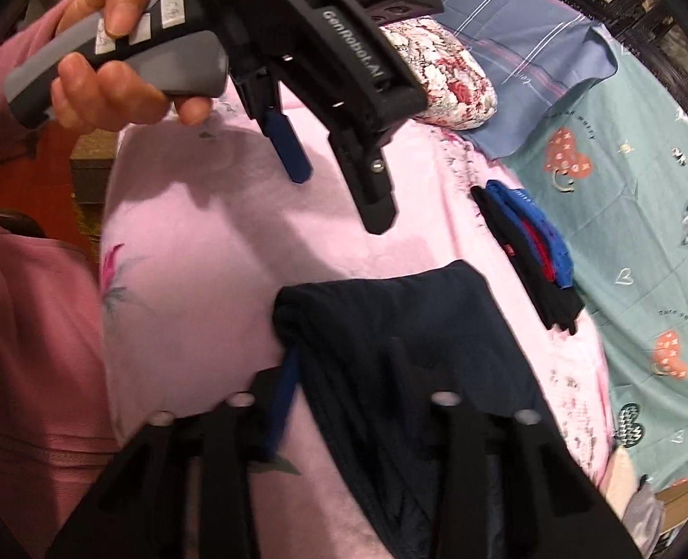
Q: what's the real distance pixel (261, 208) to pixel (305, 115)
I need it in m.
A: roughly 0.19 m
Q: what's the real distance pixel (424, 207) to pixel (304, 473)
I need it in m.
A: roughly 0.31 m
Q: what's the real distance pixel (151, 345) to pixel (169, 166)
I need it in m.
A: roughly 0.11 m
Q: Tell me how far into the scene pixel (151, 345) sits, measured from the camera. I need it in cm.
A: roughly 9 cm
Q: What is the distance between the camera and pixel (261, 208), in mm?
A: roughly 162 mm
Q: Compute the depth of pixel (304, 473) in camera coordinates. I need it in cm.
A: roughly 10 cm
